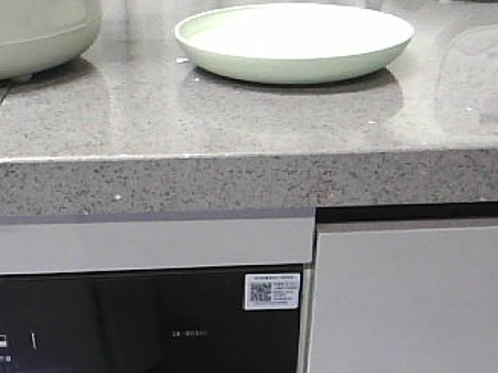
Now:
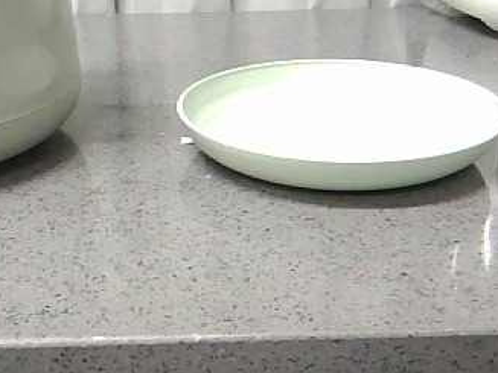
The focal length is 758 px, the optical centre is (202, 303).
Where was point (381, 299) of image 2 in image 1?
[308, 136]
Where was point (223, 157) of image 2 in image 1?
[207, 62]
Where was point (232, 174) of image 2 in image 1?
[214, 77]
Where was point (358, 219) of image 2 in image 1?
[301, 100]
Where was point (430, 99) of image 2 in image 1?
[362, 29]
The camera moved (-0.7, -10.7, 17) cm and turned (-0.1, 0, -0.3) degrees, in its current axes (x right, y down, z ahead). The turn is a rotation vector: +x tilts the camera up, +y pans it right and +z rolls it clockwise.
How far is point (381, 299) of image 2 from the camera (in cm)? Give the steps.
In image 1: (308, 136)
Lens distortion: small
Corrected for the turn = (308, 136) rotated by (0.1, 0, 0.3) degrees = (309, 135)
Disparity in y = 135 - 299 = -164 px
Pixels from centre = 135 - 303 = -168 px
Depth = (focal length * move down - pixels from centre * move ahead) / disparity = (758 * (-10.7) - (-168) * 17) / (-164) = (-8110.6 - (-2856)) / (-164) = -5254.6 / (-164) = 32.0 cm
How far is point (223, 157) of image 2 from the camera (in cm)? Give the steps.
In image 1: (207, 62)
Lens distortion: small
Corrected for the turn = (207, 62) rotated by (0.1, 0, 0.3) degrees = (208, 61)
Disparity in y = 61 - 157 = -96 px
Pixels from centre = 61 - 303 = -242 px
Depth = (focal length * move down - pixels from centre * move ahead) / disparity = (758 * (-10.7) - (-242) * 17) / (-96) = (-8110.6 - (-4114)) / (-96) = -3996.6 / (-96) = 41.6 cm
